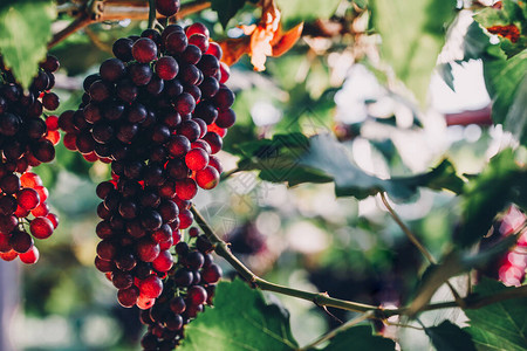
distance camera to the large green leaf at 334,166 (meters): 0.46
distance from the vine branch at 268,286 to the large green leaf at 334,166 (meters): 0.08
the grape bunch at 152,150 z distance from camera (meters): 0.41
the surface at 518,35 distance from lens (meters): 0.46
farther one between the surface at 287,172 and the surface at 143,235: surface at 287,172
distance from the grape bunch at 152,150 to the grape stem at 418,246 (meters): 0.18
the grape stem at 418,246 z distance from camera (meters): 0.46
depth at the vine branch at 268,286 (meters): 0.45
